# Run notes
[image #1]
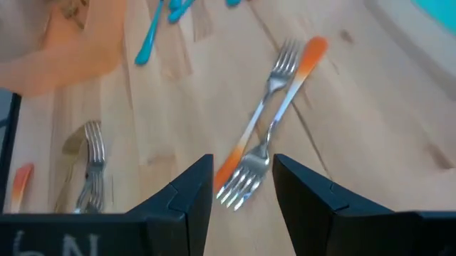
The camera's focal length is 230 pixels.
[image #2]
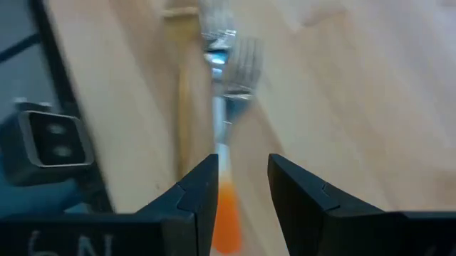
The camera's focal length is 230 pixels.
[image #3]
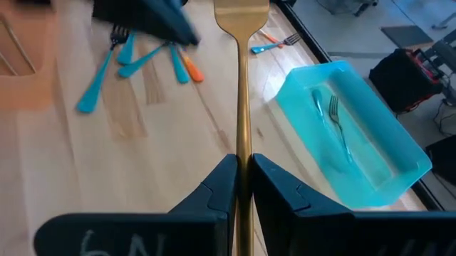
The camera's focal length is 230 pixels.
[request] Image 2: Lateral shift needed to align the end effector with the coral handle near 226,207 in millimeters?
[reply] Left: 11mm.
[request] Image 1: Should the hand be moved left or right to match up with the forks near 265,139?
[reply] Right.
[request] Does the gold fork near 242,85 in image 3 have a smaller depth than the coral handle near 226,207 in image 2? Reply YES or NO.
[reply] YES.
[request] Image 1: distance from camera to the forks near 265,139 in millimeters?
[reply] 224mm.
